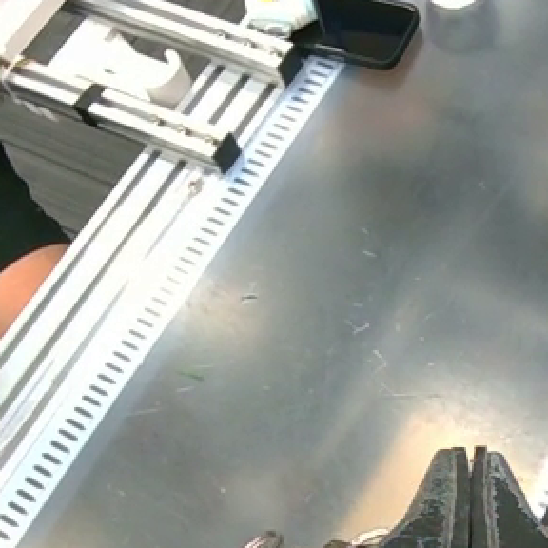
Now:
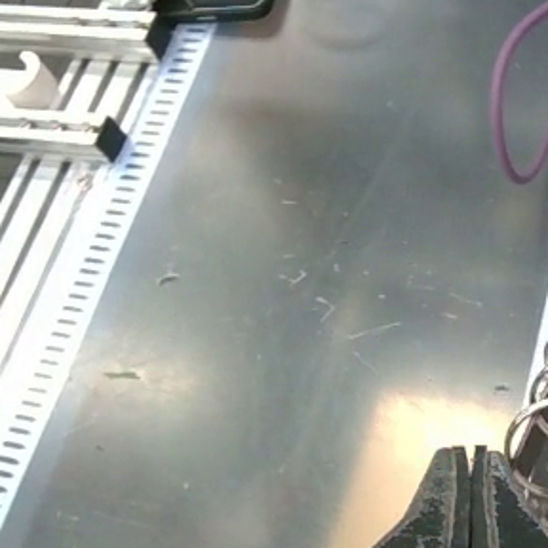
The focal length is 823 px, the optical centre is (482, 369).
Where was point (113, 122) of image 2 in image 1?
[232, 137]
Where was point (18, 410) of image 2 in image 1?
[93, 381]
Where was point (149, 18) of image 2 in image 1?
[286, 47]
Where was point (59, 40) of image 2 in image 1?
[201, 46]
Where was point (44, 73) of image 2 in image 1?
[182, 72]
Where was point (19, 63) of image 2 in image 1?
[162, 57]
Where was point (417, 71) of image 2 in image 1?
[513, 158]
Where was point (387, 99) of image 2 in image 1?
[479, 178]
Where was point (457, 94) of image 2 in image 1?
[543, 190]
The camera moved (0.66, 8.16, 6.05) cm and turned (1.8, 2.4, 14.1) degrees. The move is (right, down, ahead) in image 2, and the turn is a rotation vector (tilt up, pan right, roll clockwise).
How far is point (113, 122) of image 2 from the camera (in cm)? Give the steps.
In image 1: (232, 137)
Lens distortion: small
With the camera's turn undone = (232, 137) rotated by (-1.8, -2.4, -14.1) degrees = (150, 234)
Parallax in y = 234 - 122 = 112 px
Pixels from centre = 234 - 369 = -135 px
Depth = (focal length · move down - pixels from centre · move ahead) / parallax = (823 · 8.16 - (-135) · 6.05) / 112 = (6715.68 - (-816.75)) / 112 = 7532.43 / 112 = 67.3 cm
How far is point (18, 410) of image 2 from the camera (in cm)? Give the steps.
In image 1: (93, 381)
Lens distortion: small
With the camera's turn undone = (93, 381) rotated by (-1.8, -2.4, -14.1) degrees = (67, 508)
Parallax in y = 508 - 410 = 98 px
Pixels from centre = 508 - 369 = 139 px
Depth = (focal length · move down - pixels from centre · move ahead) / parallax = (823 · 8.16 - 139 · 6.05) / 98 = (6715.68 - 840.95) / 98 = 5874.73 / 98 = 59.9 cm
